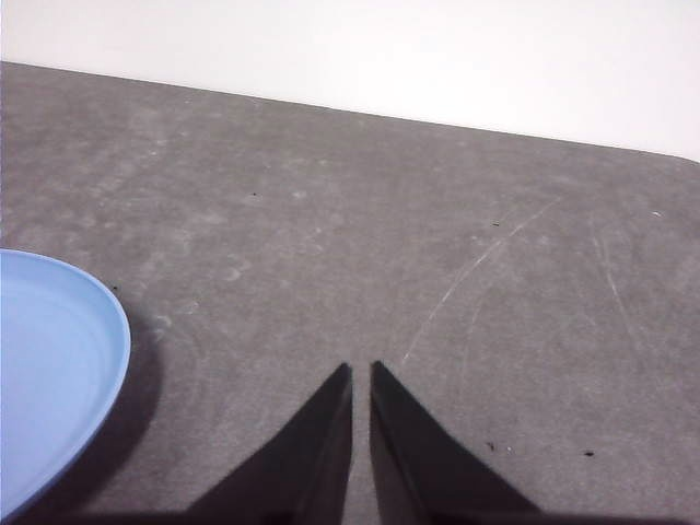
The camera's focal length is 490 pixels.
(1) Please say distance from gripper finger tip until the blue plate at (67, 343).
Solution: 21.1 centimeters.
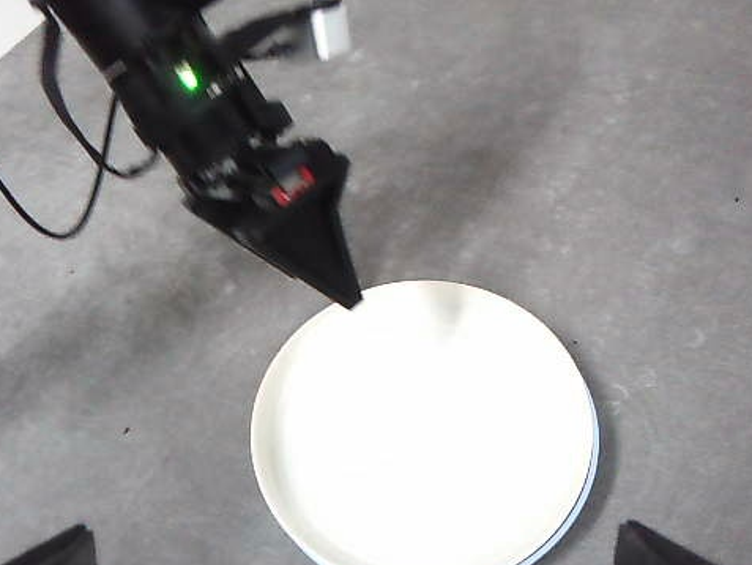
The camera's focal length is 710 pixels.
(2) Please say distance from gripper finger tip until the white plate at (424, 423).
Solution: 33.1 centimeters.
